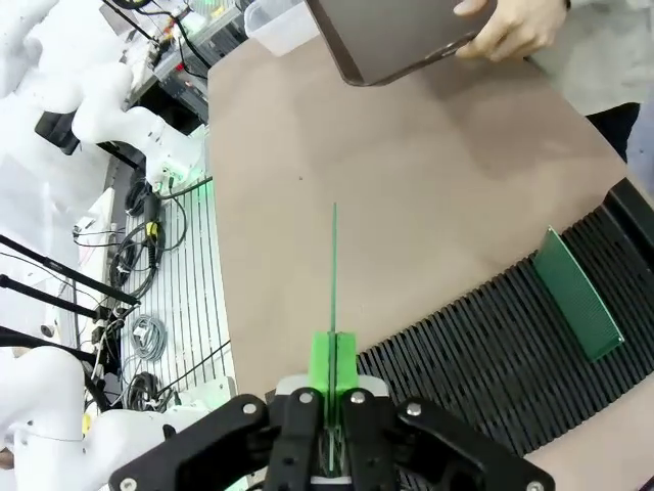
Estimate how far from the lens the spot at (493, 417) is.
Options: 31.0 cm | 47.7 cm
31.0 cm
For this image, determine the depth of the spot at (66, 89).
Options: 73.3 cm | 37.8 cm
73.3 cm
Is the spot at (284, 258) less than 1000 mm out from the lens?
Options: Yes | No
Yes
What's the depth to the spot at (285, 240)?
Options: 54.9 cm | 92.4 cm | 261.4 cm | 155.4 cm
54.9 cm
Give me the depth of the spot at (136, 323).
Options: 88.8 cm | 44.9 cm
88.8 cm
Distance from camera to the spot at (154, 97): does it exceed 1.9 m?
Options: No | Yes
Yes
